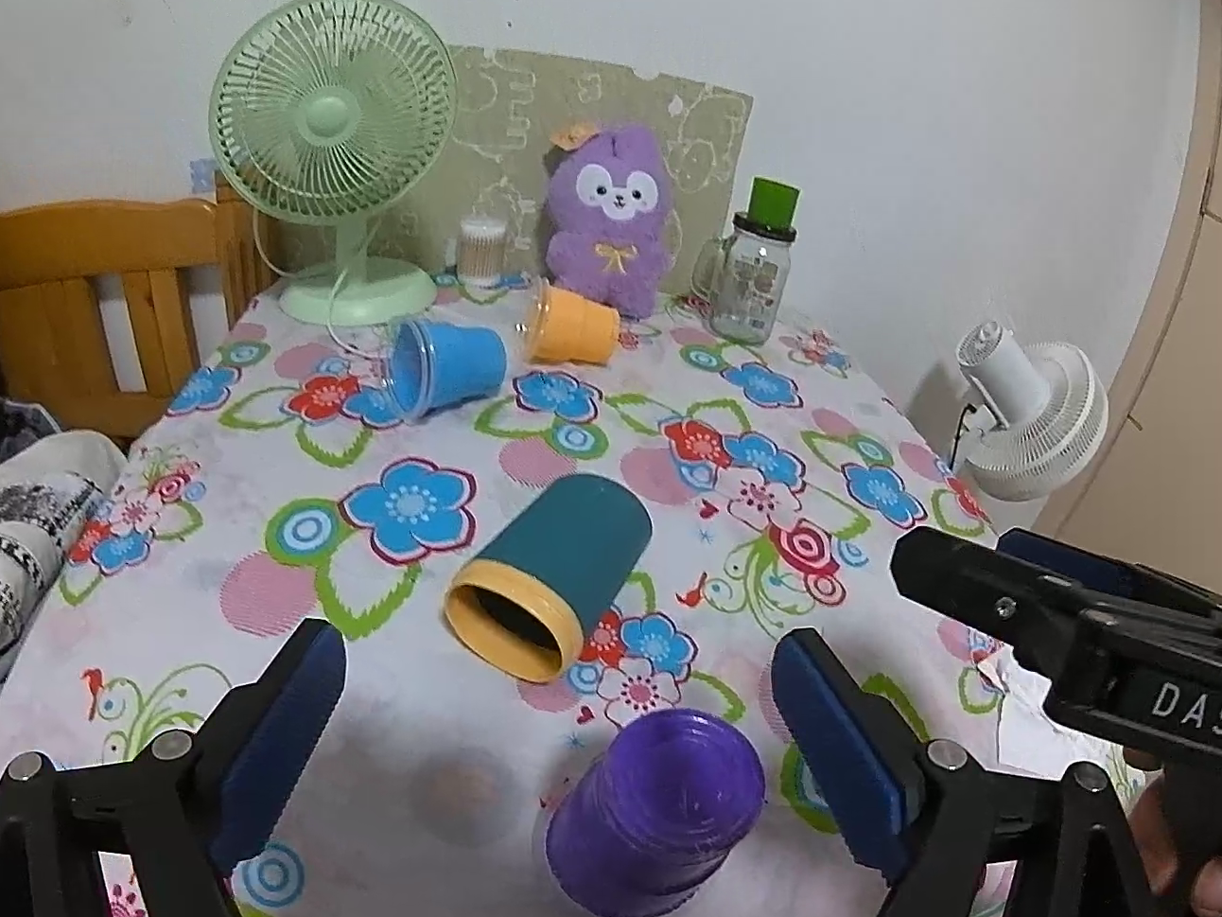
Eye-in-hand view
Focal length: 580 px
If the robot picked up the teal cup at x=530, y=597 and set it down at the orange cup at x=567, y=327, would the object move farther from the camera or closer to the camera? Farther.
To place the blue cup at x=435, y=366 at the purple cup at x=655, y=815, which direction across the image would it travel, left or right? Right.
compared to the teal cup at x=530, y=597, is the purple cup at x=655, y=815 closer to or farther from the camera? Closer.
